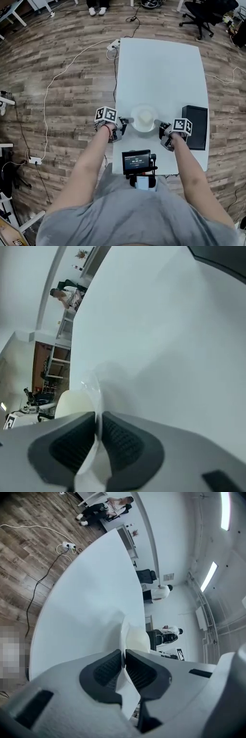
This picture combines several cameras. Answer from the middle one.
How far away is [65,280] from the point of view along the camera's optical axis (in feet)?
5.909

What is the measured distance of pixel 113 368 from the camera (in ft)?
0.509

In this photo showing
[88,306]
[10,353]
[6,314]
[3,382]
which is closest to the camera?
[88,306]

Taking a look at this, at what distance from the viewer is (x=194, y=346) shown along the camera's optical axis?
78mm

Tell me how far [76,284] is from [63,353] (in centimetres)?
240.0

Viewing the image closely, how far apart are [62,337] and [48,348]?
70.6 centimetres

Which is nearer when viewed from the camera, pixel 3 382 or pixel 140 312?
pixel 140 312

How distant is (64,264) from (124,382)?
10.078ft

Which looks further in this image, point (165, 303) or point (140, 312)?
point (140, 312)

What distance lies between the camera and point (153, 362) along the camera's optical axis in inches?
4.19

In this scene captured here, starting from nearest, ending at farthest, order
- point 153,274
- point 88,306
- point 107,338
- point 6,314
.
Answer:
point 153,274, point 107,338, point 88,306, point 6,314

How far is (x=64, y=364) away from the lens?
3661 millimetres

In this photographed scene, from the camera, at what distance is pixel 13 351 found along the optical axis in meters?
2.421

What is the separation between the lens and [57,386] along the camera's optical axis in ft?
13.227

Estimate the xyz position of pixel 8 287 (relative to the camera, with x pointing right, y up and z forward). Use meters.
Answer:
(-2.666, 2.028, 1.180)

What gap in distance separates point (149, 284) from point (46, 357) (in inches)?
163.10

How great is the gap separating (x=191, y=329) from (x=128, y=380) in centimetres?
8.3

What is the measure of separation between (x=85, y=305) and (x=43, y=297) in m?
2.808

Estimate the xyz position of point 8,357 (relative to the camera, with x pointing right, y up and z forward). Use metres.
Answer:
(-4.080, 0.348, 2.445)

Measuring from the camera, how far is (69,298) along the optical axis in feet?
6.021

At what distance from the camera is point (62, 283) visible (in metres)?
1.791

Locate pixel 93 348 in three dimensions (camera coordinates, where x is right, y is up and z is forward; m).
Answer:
(-0.064, 0.044, 0.226)

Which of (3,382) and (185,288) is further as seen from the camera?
(3,382)
